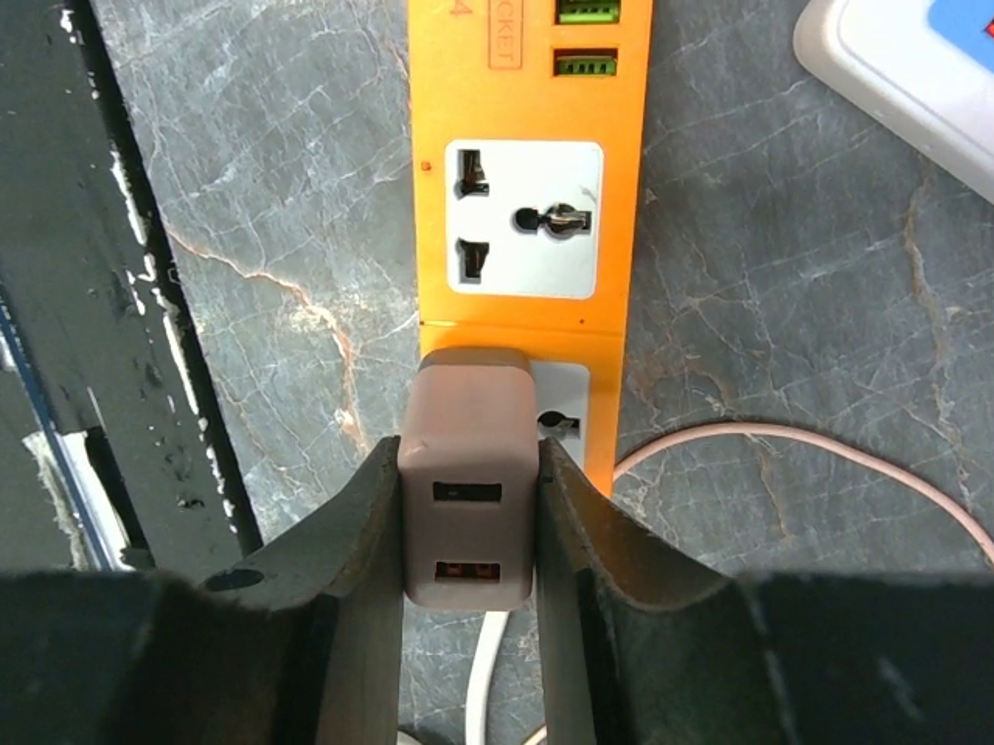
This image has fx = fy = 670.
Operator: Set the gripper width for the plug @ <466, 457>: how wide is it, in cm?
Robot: 2.4 centimeters
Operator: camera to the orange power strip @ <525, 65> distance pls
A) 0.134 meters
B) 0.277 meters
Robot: A)
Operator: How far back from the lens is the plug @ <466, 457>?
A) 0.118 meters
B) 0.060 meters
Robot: A)
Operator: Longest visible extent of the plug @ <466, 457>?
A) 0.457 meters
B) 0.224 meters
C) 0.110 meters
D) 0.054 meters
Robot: D)
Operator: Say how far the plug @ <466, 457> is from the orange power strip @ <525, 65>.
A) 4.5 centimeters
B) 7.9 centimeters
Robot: B)
